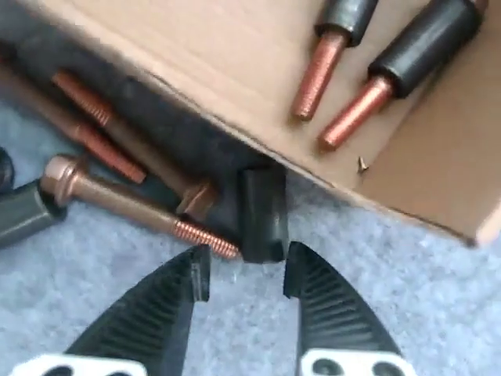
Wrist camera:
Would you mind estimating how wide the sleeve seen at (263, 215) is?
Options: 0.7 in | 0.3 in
0.7 in
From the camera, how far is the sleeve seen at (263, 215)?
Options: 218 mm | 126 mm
126 mm
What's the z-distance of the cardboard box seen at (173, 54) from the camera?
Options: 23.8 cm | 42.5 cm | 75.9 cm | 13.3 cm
13.3 cm
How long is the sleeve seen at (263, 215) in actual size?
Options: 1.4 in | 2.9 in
1.4 in
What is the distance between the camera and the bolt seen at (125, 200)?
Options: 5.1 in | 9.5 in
5.1 in
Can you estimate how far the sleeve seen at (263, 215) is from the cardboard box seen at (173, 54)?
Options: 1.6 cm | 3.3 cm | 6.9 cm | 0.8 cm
6.9 cm
